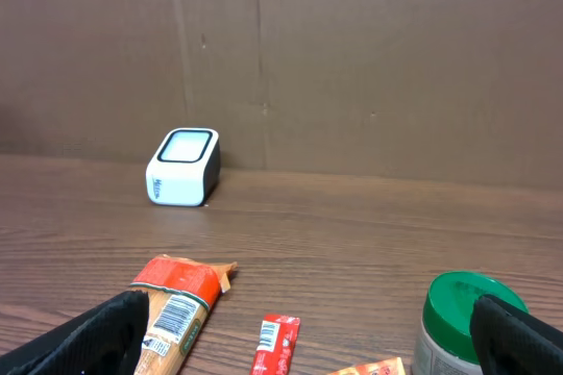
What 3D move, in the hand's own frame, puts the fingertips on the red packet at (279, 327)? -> left: 2.9 cm / down: 17.0 cm / forward: 15.1 cm
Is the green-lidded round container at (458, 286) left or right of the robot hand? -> right
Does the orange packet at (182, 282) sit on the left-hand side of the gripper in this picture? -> yes
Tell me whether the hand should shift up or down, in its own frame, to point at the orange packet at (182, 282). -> down
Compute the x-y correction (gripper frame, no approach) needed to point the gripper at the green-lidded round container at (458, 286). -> right: 10.5 cm / down: 9.6 cm
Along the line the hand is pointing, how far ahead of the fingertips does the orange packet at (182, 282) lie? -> roughly 18.1 cm
